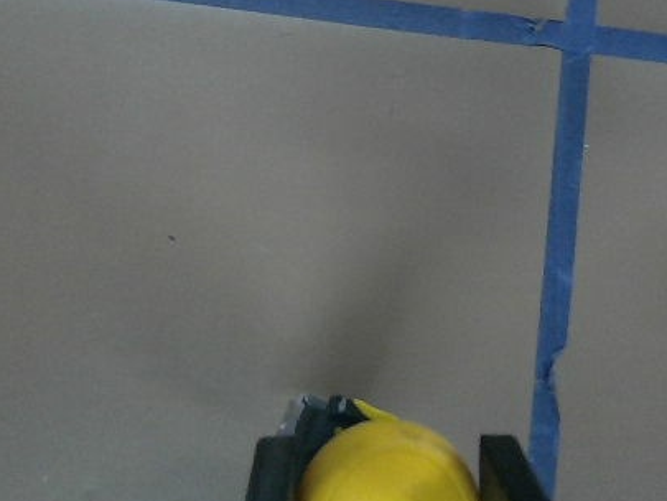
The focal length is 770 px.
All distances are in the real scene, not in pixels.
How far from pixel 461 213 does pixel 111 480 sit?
14.3 centimetres

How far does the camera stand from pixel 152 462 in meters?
0.249

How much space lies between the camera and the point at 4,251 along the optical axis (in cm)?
24.8

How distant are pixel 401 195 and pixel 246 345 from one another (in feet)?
0.232

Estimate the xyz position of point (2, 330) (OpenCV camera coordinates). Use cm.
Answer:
(-10.6, 2.6, 24.8)

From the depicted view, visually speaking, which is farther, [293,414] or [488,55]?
[488,55]

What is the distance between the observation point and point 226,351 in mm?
251

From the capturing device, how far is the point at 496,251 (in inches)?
10.06

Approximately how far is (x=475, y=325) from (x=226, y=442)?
0.089 metres

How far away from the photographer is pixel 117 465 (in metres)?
0.249

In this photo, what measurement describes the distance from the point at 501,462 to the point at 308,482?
3.7 cm

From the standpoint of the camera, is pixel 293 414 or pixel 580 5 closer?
pixel 293 414

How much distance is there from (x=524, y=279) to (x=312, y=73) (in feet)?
0.323

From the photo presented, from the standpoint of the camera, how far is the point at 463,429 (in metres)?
0.254

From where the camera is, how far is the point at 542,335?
10.07 inches

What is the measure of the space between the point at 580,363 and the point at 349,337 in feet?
0.252

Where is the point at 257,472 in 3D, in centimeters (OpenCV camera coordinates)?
(-1.4, 4.1, 14.5)

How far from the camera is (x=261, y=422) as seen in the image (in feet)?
0.824

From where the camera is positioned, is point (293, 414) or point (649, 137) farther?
point (649, 137)

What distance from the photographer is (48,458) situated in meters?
0.248

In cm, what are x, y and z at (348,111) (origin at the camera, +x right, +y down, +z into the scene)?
(0.5, -4.6, 25.4)
